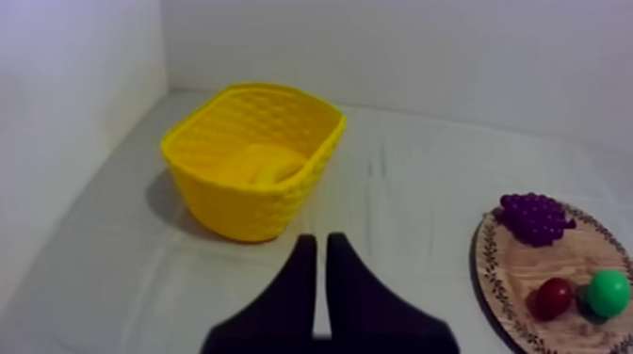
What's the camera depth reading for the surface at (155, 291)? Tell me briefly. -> Approximately 15.4 in.
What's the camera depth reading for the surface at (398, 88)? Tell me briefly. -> Approximately 27.8 in.
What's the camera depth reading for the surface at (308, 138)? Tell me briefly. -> Approximately 22.1 in.
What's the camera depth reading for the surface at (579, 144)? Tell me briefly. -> Approximately 27.9 in.
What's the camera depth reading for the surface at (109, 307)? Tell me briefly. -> Approximately 14.3 in.
